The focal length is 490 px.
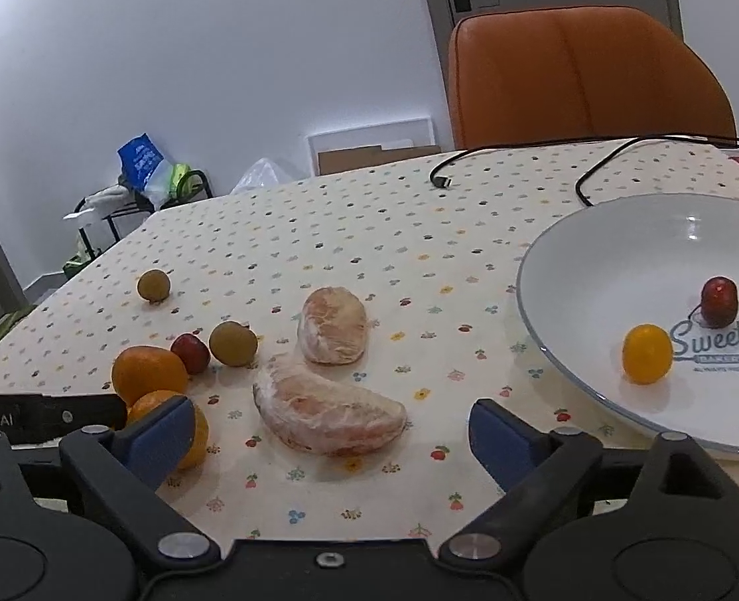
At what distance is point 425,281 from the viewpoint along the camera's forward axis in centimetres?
31.9

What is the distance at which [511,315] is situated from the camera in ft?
0.886

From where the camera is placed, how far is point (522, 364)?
234 mm

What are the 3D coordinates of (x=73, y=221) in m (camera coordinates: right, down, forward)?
(-1.271, -0.338, 1.853)

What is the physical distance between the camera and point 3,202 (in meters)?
2.182

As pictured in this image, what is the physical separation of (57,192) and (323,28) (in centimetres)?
157.3

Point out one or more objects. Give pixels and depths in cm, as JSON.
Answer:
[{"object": "white glazed plate", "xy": [568, 271], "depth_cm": 25.1}, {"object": "glossy red fruit", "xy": [191, 352], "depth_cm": 27.6}, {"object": "yellow fruit", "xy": [647, 354], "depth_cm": 18.8}]

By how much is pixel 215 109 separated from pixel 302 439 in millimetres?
1840

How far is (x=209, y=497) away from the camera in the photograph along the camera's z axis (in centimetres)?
19.9

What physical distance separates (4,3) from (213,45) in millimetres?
1243

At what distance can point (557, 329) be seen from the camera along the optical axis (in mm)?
215

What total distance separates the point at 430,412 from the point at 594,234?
144mm

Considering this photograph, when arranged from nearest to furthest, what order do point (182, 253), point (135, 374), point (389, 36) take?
point (135, 374) → point (182, 253) → point (389, 36)

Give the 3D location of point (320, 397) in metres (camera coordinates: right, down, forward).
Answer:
(-0.022, 0.043, 0.219)

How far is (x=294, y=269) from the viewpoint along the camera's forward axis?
14.83 inches

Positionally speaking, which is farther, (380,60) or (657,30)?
(380,60)

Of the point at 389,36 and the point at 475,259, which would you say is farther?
the point at 389,36

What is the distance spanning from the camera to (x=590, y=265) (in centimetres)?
25.8
